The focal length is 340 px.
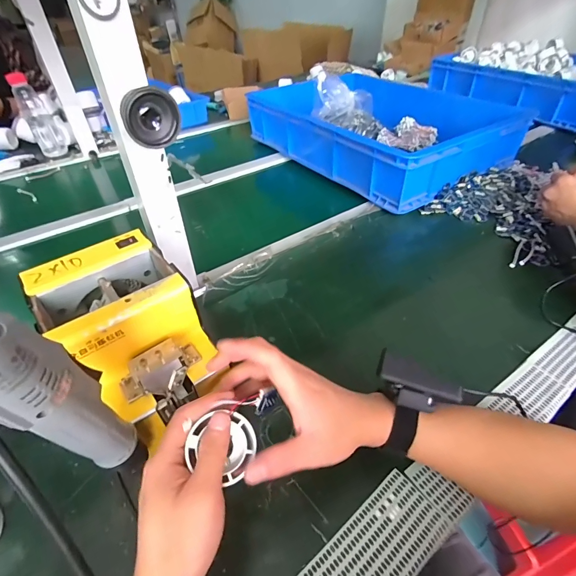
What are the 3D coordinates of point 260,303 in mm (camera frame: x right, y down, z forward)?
(-41, 23, 504)

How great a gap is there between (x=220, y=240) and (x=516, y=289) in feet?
1.893

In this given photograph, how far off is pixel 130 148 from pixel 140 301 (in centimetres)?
17.0

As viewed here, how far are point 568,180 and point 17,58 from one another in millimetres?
1652

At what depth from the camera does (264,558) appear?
285 mm

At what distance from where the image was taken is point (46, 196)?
99.5cm

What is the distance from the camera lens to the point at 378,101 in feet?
3.358

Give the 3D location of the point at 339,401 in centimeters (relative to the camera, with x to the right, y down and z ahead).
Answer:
(4.4, 9.8, 29.3)

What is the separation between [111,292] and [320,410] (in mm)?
236

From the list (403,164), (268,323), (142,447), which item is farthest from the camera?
(403,164)

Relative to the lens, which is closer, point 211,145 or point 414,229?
point 414,229

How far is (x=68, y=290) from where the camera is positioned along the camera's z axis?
1.099ft

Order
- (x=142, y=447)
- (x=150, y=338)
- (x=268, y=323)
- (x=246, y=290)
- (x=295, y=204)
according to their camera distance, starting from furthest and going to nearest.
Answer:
(x=295, y=204) → (x=246, y=290) → (x=268, y=323) → (x=150, y=338) → (x=142, y=447)

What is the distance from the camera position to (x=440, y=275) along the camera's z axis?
0.540 m

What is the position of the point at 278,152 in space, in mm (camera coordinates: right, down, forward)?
(-25, -355, 887)

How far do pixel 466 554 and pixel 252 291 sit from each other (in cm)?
46.4

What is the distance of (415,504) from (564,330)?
33.2cm

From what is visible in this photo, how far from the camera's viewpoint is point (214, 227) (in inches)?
31.23

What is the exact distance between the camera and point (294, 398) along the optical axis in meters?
0.274

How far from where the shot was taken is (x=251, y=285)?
52.7 cm

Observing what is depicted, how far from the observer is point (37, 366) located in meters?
0.168

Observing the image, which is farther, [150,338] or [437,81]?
[437,81]

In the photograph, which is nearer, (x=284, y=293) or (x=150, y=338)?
(x=150, y=338)
